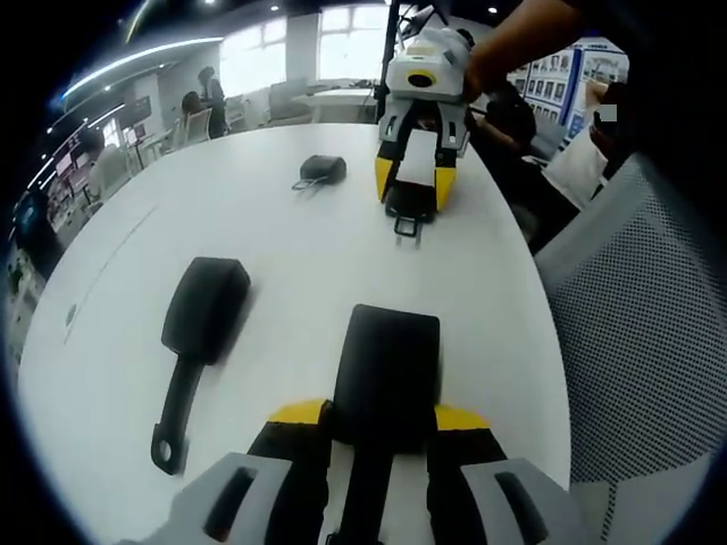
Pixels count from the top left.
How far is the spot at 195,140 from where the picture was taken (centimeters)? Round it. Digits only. 158
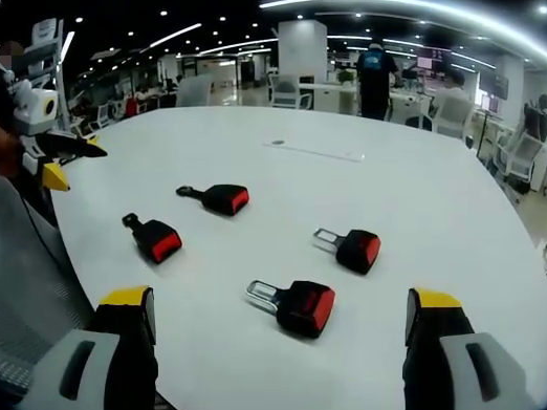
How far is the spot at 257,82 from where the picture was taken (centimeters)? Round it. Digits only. 538
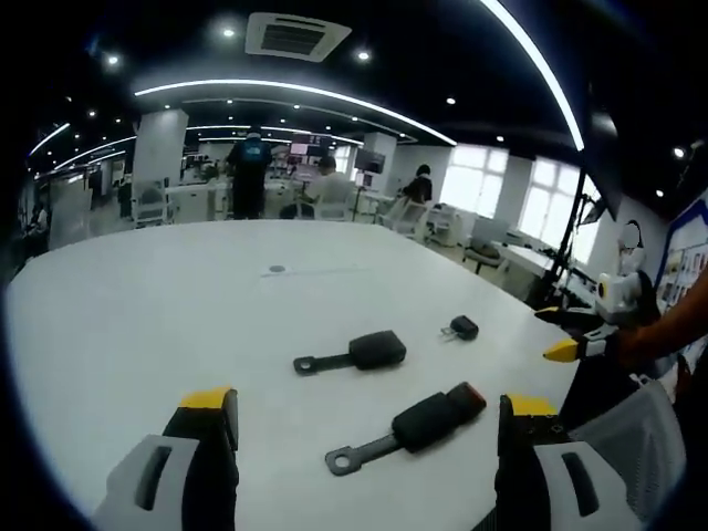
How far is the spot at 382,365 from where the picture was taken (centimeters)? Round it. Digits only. 32
